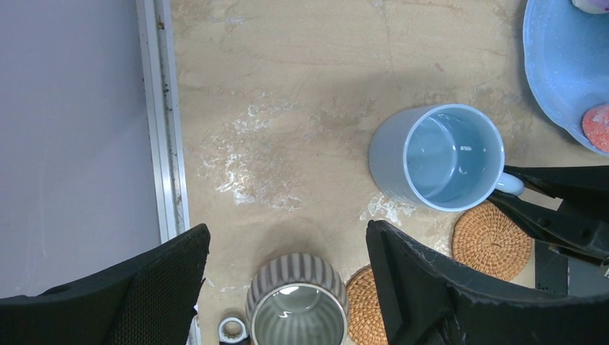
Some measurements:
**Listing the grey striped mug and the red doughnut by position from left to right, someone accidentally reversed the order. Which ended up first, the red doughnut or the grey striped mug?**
the red doughnut

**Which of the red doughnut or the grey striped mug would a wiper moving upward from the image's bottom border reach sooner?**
the grey striped mug

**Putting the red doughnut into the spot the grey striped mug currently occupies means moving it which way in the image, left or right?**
left

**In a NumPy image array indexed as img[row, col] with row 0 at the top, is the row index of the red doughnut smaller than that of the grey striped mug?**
yes

